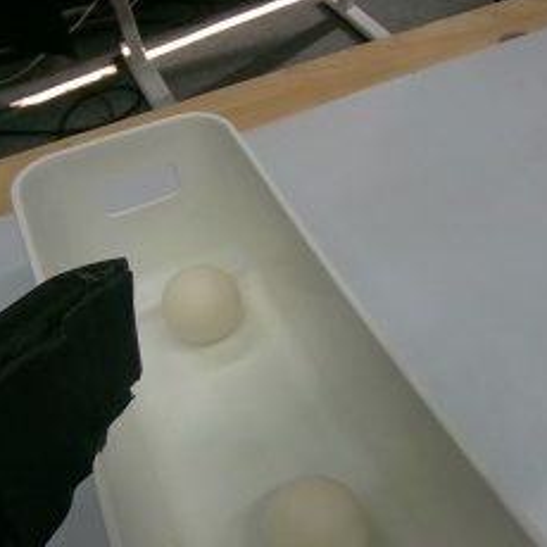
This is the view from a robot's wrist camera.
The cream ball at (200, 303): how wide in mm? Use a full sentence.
The physical width of the cream ball at (200, 303) comes out to 38 mm.
